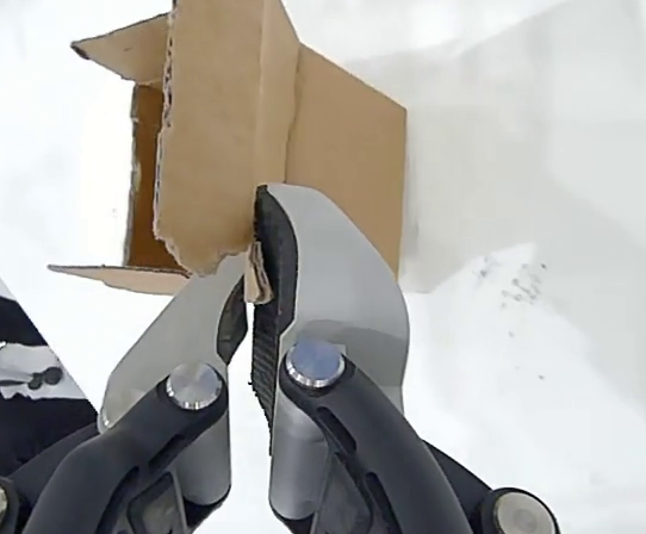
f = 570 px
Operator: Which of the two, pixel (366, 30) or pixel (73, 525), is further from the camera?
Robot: pixel (366, 30)
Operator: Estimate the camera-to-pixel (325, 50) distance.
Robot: about 25.5 centimeters
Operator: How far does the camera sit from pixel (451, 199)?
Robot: about 23.6 centimeters
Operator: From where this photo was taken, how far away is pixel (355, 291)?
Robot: about 9.6 centimeters
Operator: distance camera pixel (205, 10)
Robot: about 11.3 centimeters
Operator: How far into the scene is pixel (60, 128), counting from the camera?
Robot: about 39.7 centimeters
